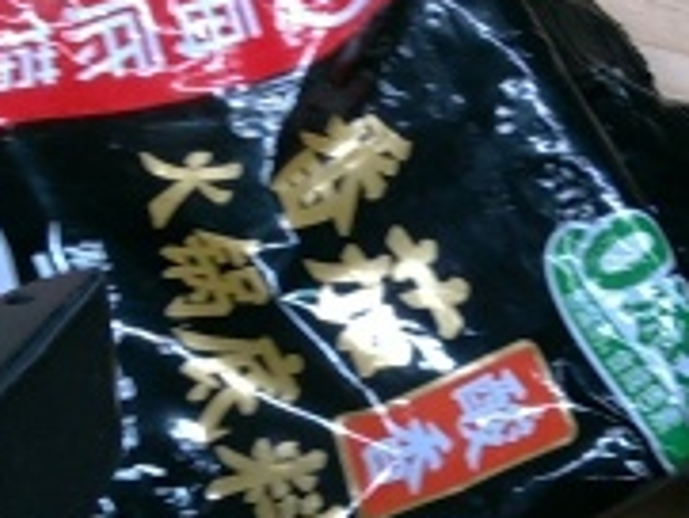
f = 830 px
Which object, the spot at (264, 466) or the spot at (127, 203), has more distance to the camera? Reply in plain English.
Answer:
The farther one is the spot at (127, 203).
Need the farther of the spot at (557, 177) and the spot at (89, 9) from the camera. Reply in plain English.
Answer:
Looks like the spot at (89, 9).
What depth would a depth sensor at the camera report for the spot at (298, 409)? Reply in plain English.
Answer:
It's 4.8 inches away.
How far does the camera sit from the spot at (511, 51)? Reply in plain English.
Answer:
Estimated at 5.3 inches.
What is the direct line distance between the spot at (298, 409) and the spot at (492, 432)? Reply in plain English.
Answer:
About 1.1 inches.
Is the spot at (492, 432) less than 2 inches from the camera? Reply YES or NO.
Answer:
NO
